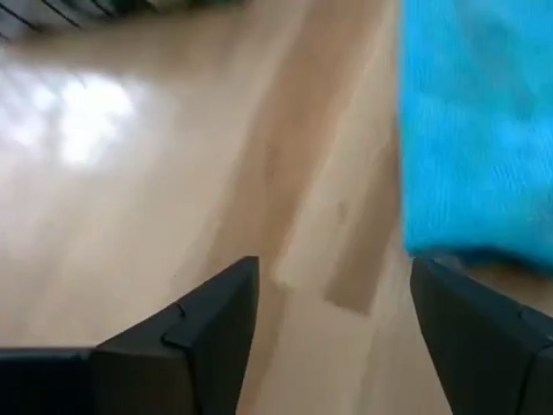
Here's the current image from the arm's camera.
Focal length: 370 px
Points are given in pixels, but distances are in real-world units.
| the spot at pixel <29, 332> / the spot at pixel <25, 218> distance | 6 cm |
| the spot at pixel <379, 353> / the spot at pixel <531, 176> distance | 9 cm |
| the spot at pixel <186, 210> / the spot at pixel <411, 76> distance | 12 cm |
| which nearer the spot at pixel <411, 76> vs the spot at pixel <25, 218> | the spot at pixel <411, 76> |
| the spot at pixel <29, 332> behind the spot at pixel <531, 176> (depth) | 5 cm |
